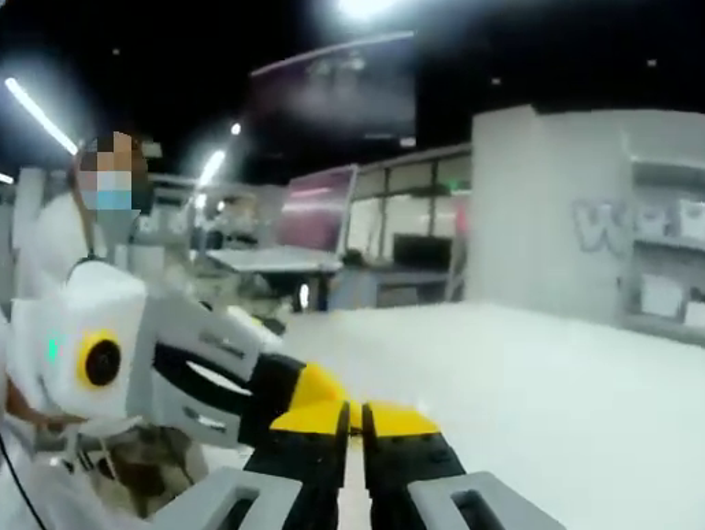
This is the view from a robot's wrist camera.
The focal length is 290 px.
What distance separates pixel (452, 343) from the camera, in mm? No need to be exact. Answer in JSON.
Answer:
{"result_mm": 576}
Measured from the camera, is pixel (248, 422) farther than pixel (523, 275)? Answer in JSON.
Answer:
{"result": false}
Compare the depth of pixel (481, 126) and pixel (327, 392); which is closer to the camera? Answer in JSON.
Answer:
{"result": "pixel (327, 392)"}
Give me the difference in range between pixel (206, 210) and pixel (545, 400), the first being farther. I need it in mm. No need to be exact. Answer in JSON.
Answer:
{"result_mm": 4061}
